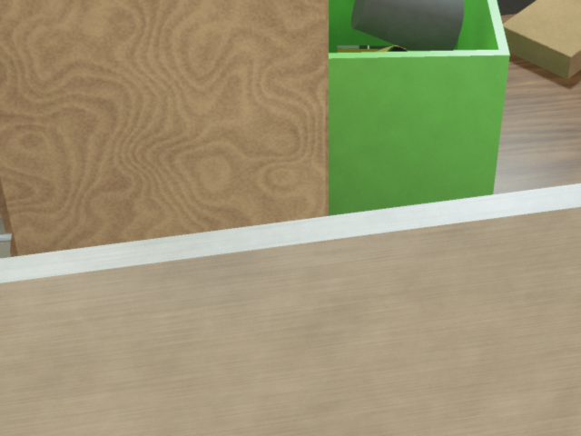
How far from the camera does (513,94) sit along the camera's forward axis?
1.577 meters

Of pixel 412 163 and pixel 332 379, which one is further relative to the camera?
pixel 412 163

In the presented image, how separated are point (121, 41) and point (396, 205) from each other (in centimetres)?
57.5

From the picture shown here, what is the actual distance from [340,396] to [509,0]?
127.3cm

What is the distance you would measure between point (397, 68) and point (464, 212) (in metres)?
0.573

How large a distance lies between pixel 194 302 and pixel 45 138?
0.281 meters

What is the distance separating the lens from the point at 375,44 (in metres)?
1.595

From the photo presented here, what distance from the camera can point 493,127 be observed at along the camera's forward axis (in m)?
1.321

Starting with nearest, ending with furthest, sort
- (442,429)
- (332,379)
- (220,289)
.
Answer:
(220,289), (332,379), (442,429)

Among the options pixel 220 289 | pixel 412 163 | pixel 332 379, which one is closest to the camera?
pixel 220 289

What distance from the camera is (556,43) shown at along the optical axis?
1598 mm

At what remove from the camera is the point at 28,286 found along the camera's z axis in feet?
2.250

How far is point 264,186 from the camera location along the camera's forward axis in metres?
0.991

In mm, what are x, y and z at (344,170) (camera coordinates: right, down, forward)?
(60, -53, 1360)

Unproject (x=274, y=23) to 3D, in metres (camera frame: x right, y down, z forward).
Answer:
(-0.012, -0.141, 0.888)

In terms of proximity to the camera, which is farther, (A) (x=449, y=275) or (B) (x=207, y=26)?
(B) (x=207, y=26)

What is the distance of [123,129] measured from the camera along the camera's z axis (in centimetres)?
94.0

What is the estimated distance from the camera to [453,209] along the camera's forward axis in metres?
0.719

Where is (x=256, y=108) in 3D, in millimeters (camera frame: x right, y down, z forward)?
(-26, -84, 938)

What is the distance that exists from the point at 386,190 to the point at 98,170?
0.490 m

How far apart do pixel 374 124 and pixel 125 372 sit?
2.078 feet

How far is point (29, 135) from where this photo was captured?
0.936 m

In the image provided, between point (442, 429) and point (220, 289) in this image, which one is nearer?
point (220, 289)
